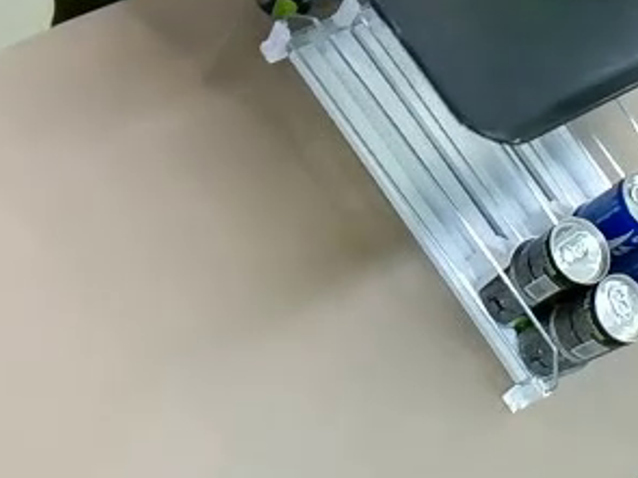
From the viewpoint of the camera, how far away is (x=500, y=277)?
61.0cm

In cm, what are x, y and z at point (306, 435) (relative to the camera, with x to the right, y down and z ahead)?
(-1.1, 14.4, 56.2)

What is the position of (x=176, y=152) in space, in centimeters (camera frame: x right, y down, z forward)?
(-11.4, -6.9, 61.5)

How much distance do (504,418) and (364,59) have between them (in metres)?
0.338

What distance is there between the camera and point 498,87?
18.41 inches

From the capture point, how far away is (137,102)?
2.038 feet

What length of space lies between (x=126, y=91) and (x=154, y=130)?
0.140 ft

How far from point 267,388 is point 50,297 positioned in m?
0.172

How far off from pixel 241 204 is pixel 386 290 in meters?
0.134

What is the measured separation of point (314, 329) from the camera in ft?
1.952

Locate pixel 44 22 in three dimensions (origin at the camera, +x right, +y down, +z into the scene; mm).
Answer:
(-619, -486, 1645)

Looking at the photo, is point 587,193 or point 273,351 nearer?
point 273,351

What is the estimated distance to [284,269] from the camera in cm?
60.6

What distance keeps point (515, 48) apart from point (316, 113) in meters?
0.220

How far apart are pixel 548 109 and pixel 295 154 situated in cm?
23.8

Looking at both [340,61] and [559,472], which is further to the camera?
[340,61]

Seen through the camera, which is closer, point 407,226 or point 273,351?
point 273,351

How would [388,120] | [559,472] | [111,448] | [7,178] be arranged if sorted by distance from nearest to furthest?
1. [111,448]
2. [7,178]
3. [559,472]
4. [388,120]

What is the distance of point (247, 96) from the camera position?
654 millimetres

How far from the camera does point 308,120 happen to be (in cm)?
66.2

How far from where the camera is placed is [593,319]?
0.532m

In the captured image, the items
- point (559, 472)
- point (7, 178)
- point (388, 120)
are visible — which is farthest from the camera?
point (388, 120)

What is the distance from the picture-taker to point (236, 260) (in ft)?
1.959
